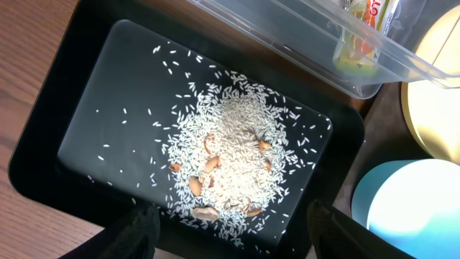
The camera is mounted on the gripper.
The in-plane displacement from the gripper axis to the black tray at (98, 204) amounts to 0.127 meters to the left and 0.089 meters down.
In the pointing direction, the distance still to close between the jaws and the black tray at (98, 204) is 0.096 meters.
